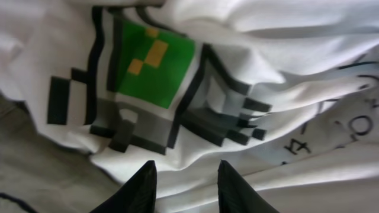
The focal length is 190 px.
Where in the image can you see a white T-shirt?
[237, 35]

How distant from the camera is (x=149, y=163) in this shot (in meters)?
0.088

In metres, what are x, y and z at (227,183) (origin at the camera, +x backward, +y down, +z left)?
(-0.074, 0.030, -0.015)

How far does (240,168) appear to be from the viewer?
158 mm

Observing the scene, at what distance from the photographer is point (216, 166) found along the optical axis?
156 millimetres

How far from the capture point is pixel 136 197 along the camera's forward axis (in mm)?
63

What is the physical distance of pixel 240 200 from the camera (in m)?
0.060

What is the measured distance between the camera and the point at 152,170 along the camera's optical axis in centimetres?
8.5

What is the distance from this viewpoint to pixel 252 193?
6.3cm

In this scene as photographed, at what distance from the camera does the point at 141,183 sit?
70 mm
